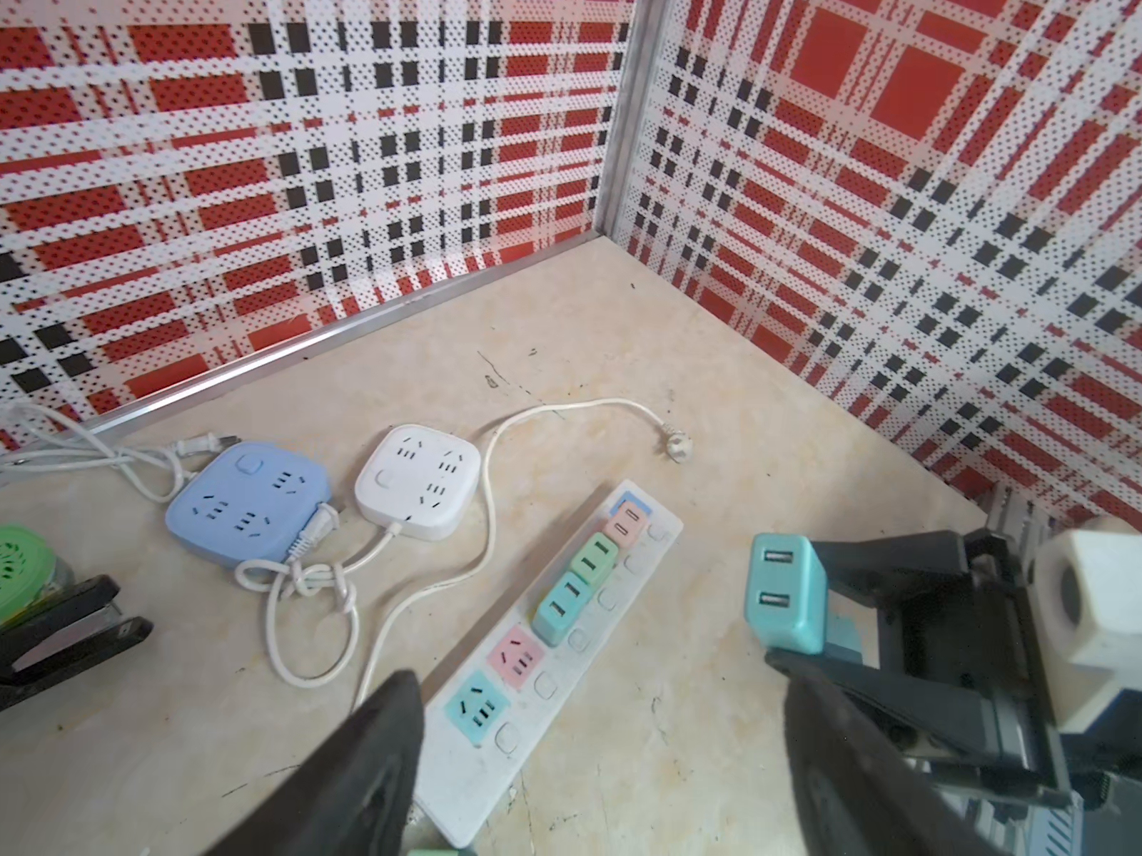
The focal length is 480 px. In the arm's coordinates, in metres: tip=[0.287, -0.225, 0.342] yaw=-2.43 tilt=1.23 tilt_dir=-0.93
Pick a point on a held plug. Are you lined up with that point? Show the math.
Held plug: at (784, 593)
Where the gripper would land if lowered straight down: (510, 850)
Error right in the image ≈ 0.092 m
Error up in the image ≈ 0.062 m
Image right, in the arm's axes = (cos(yaw), sin(yaw)) = (cos(-2.43), sin(-2.43)) = (-0.757, -0.653)
Image up, in the arm's axes = (-sin(yaw), cos(yaw)) = (0.653, -0.757)
Move = error right · image right + error up · image up = 0.092 · (-0.757, -0.653) + 0.062 · (0.653, -0.757) = (-0.029, -0.107) m
New position = tip + move = (0.287, -0.225) + (-0.029, -0.107) = (0.258, -0.332) m
Length of the move = √((-0.029)² + (-0.107)²) = 0.111 m
Lined up (within 0.02 m)? 0.111 ≥ 0.02, so no
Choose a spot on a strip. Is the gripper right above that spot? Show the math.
Strip: at (473, 771)
Where the gripper would land if lowered straight down: (510, 850)
Error right in the image ≈ -0.031 m
Error up in the image ≈ 0.037 m
Image right, in the arm's axes = (cos(yaw), sin(yaw)) = (cos(-2.43), sin(-2.43)) = (-0.757, -0.653)
Image up, in the arm's axes = (-sin(yaw), cos(yaw)) = (0.653, -0.757)
Move = error right · image right + error up · image up = -0.031 · (-0.757, -0.653) + 0.037 · (0.653, -0.757) = (0.048, -0.008) m
New position = tip + move = (0.287, -0.225) + (0.048, -0.008) = (0.335, -0.233) m
Length of the move = √(0.048² + (-0.008)²) = 0.049 m
Lined up (within 0.02 m)? 0.049 ≥ 0.02, so no
